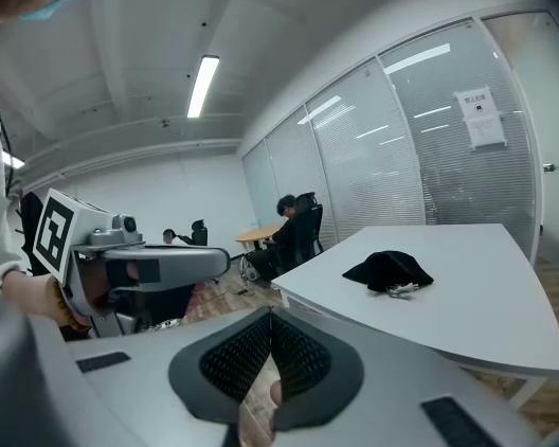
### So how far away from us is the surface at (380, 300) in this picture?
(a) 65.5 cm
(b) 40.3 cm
(b)

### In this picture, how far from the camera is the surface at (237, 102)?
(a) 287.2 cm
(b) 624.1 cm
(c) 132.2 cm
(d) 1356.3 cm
(a)

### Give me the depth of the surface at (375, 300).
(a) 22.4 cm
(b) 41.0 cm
(b)

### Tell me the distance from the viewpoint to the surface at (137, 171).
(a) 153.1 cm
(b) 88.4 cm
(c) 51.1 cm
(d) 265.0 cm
(d)

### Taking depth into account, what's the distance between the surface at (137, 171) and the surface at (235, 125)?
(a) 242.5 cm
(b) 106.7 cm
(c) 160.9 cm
(a)

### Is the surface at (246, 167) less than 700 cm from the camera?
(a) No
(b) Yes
(b)

